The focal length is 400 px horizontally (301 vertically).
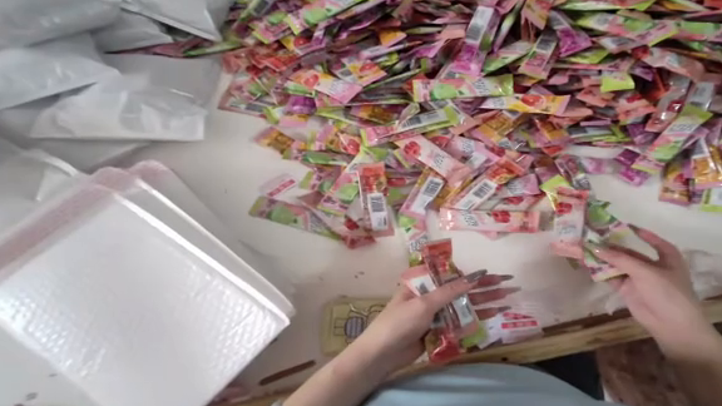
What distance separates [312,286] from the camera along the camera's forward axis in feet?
1.480

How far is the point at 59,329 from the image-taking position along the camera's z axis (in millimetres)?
412

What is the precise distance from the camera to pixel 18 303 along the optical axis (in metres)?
0.427

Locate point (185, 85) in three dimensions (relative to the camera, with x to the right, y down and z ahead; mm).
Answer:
(-221, -203, 549)

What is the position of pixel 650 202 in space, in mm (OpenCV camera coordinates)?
(362, 0, 447)

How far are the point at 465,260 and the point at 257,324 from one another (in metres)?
0.233

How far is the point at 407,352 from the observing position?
1.129 ft

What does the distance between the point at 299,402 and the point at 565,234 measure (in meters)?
0.313

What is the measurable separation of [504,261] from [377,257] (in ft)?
0.479

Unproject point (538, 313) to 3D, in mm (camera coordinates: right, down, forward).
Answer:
(196, 160, 419)

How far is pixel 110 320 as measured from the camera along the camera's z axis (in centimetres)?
40.7

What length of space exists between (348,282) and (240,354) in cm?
13.4

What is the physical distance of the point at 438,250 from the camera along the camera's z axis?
0.367 metres

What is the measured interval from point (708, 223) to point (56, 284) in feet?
2.317

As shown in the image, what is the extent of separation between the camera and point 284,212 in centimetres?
49.0

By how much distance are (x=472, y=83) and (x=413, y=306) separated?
0.320 meters

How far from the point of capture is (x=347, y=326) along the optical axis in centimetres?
43.0

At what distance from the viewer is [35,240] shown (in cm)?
44.1

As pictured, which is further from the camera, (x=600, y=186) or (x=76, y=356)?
(x=600, y=186)
